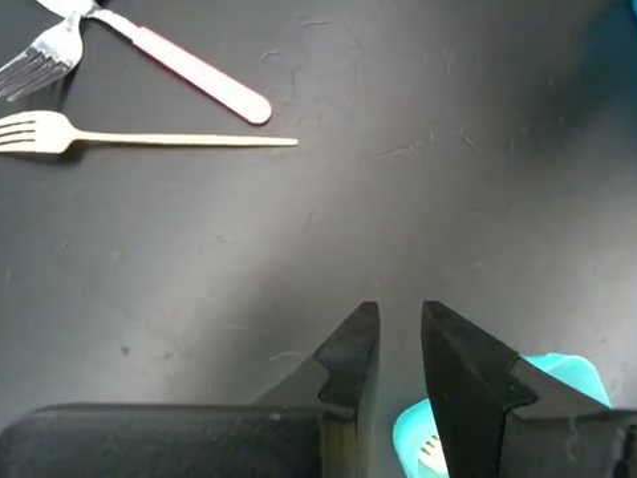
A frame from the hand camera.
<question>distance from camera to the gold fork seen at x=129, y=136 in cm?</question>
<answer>Approximately 28.6 cm.</answer>
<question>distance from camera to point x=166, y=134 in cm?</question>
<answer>Approximately 29.0 cm.</answer>
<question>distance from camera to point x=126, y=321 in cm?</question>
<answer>Approximately 27.2 cm.</answer>
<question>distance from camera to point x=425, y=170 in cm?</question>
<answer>Approximately 31.3 cm.</answer>
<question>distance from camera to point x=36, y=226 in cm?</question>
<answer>Approximately 27.3 cm.</answer>
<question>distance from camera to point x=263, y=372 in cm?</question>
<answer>Approximately 27.9 cm.</answer>
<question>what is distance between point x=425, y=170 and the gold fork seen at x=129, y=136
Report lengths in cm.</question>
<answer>Close to 20.2 cm.</answer>
